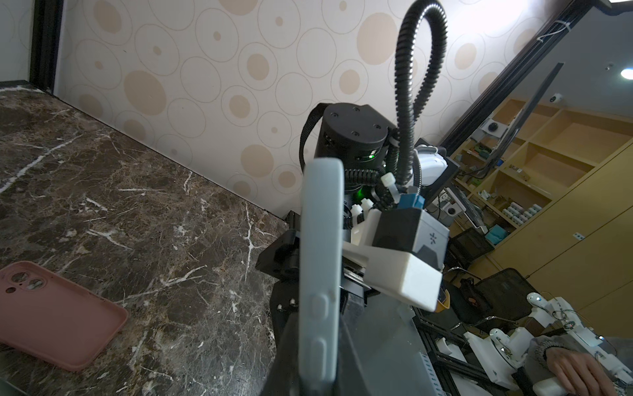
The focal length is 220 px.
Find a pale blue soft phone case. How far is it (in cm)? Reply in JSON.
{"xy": [320, 274], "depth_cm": 5.7}
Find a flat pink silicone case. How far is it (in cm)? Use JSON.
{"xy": [51, 309], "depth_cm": 28.0}
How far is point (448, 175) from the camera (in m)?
0.437
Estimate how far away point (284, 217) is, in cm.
81.7
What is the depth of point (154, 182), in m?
0.523
